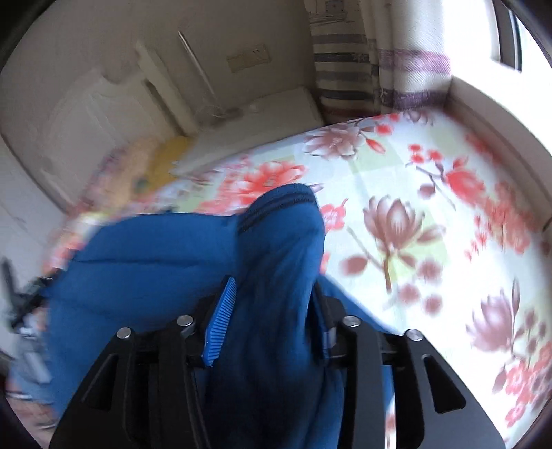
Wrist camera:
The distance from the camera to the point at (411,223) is 150 mm.
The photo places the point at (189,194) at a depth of 277 mm.
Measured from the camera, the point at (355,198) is 182 mm away.
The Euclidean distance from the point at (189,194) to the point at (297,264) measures 219 mm.
